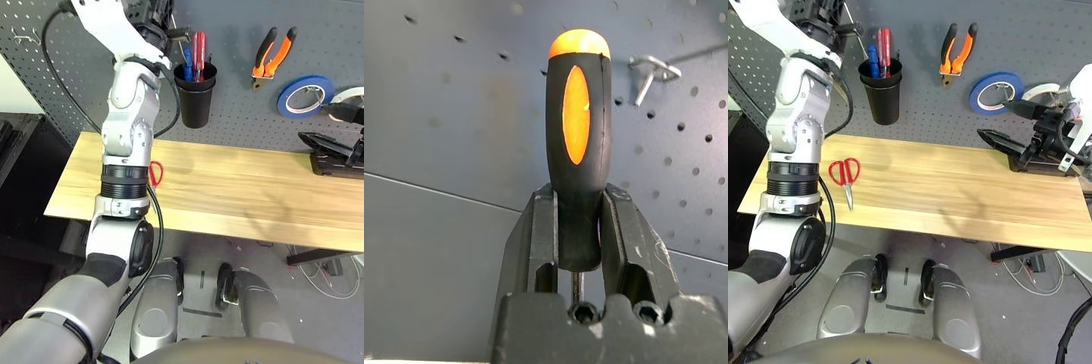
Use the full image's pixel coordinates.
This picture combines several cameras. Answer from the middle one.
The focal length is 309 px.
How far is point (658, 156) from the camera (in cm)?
20.9
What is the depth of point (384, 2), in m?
0.155
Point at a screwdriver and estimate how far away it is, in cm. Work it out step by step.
Location: (578, 144)
Edge pixels: (577, 29), (580, 271)
Apparent span = sqrt((580 - 577)**2 + (271 - 29)**2) = 242 px
Physical span ~ 8.9 cm
Distance = focal length * physical span / apparent span = 309 * 8.9 / 242 = 11.4 cm
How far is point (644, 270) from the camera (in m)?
0.077
